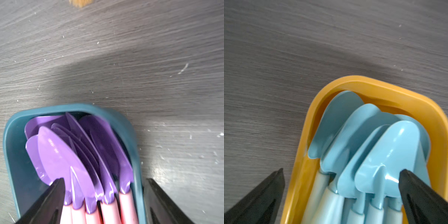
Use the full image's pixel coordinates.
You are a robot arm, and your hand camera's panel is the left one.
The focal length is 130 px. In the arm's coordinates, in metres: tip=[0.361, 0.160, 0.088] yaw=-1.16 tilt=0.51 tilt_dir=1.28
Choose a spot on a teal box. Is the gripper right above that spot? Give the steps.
Teal box: pixel (15, 155)
Where the gripper would land: (129, 146)
Gap right in the image ≈ -0.120 m
Gap up in the image ≈ -0.005 m
Image right, in the arm's axes = (cos(yaw), sin(yaw)) = (cos(-1.16), sin(-1.16)) = (0.399, -0.917)
Image up, in the arm's axes = (-sin(yaw), cos(yaw)) = (0.917, 0.399)
Move = gap right × image right + gap up × image up = -0.120 × (0.399, -0.917) + (-0.005) × (0.917, 0.399) = (-0.052, 0.108) m
Goal = tip + move = (0.361, 0.160) + (-0.052, 0.108) = (0.309, 0.268) m
Distance to move = √((-0.052)² + 0.108²) = 0.120 m
Lined up (within 0.02 m)? 0.120 ≥ 0.02, so no
